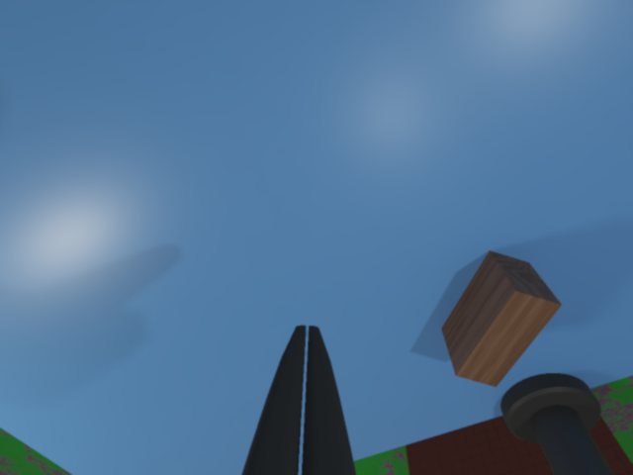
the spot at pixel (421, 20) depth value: 23.9 cm.
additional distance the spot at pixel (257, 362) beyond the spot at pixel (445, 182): 11.4 cm.
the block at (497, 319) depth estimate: 27.7 cm.
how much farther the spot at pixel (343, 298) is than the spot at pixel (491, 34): 11.2 cm.
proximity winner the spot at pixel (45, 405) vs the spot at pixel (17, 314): The spot at pixel (17, 314).
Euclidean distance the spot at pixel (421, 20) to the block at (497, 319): 21.6 cm.
